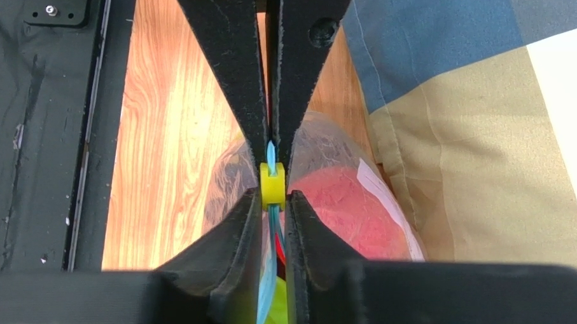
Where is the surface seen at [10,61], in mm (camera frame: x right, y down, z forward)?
(-298, -108, 421)

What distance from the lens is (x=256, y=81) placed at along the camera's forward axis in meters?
0.12

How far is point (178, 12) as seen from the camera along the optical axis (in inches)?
16.86

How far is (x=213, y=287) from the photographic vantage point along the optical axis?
0.218 ft

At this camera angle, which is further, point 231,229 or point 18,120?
point 18,120

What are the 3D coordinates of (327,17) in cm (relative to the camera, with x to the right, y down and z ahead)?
(1.0, -3.7, 10.3)

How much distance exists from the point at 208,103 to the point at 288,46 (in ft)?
1.04

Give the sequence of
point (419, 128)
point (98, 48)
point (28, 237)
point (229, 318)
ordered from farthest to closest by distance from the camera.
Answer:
point (98, 48), point (28, 237), point (419, 128), point (229, 318)

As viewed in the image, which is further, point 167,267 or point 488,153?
point 488,153

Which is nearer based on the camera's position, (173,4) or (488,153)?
(488,153)

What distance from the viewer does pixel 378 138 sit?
0.38m

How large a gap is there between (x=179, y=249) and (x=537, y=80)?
328 millimetres

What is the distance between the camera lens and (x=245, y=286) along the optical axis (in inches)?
3.60

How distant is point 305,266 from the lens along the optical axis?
80 mm

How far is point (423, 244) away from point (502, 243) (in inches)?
2.51

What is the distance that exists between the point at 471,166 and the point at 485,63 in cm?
7.2

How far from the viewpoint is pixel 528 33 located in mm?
268

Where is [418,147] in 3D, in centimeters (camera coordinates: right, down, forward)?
(10.4, -1.2, 33.3)

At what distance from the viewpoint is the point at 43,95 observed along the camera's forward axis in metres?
0.42

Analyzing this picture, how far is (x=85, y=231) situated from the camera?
414 mm

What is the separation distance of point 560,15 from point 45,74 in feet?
1.50

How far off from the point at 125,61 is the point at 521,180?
38.4cm

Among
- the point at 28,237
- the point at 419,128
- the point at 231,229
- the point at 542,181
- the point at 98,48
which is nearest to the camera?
the point at 231,229
